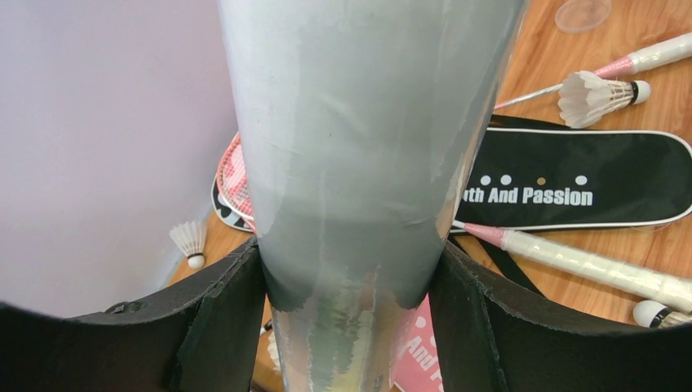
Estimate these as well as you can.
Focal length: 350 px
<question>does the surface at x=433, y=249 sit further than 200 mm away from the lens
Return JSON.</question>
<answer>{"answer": false}</answer>
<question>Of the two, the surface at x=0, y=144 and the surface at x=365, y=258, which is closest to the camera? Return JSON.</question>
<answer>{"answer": "surface at x=365, y=258"}</answer>
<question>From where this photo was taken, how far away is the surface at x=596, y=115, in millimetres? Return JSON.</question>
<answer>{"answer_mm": 399}</answer>
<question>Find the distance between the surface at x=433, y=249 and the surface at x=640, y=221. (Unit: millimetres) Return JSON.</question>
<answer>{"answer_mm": 353}</answer>
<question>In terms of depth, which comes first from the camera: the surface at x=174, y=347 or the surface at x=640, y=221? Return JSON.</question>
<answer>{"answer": "surface at x=174, y=347"}</answer>
